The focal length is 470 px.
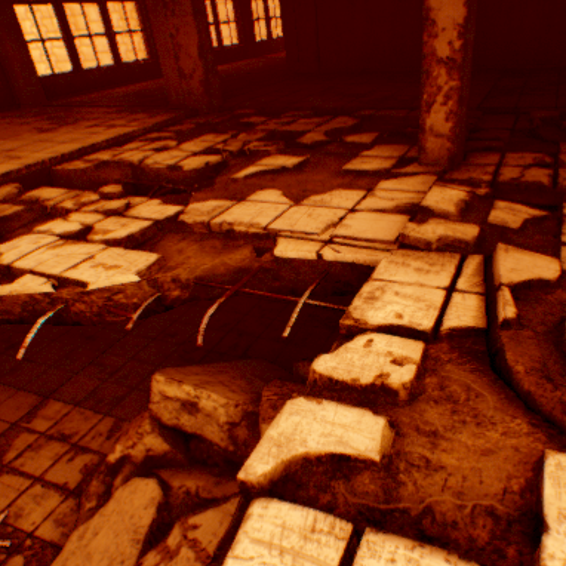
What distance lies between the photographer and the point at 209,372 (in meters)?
5.04

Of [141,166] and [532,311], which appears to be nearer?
[532,311]

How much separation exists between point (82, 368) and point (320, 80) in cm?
845

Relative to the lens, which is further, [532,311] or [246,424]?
[246,424]

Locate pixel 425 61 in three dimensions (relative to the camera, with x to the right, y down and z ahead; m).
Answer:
(1.41, -2.13, 4.65)

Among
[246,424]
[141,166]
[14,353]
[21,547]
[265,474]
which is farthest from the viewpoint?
[14,353]

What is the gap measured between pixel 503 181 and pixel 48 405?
6582 mm

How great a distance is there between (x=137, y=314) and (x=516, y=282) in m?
2.53

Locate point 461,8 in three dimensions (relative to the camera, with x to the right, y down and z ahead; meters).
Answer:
(1.63, -2.46, 4.32)

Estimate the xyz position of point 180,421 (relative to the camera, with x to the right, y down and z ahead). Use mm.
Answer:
(-974, 1356, 4634)

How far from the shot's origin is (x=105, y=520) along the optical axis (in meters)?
4.35

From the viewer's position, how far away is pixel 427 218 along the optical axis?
374cm

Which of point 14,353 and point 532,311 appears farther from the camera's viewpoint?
point 14,353

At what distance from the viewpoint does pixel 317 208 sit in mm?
4287

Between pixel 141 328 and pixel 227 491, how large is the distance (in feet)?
15.9

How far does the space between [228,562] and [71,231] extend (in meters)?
3.63

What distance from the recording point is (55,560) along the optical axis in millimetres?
4421

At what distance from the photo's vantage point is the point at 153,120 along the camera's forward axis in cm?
877

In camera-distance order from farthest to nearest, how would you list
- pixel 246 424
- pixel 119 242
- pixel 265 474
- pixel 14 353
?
pixel 14 353 > pixel 246 424 > pixel 119 242 > pixel 265 474

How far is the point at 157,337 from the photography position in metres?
8.21

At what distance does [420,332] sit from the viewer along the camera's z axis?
100 inches

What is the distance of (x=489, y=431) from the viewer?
1.94 m

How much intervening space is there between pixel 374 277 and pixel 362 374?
0.98m
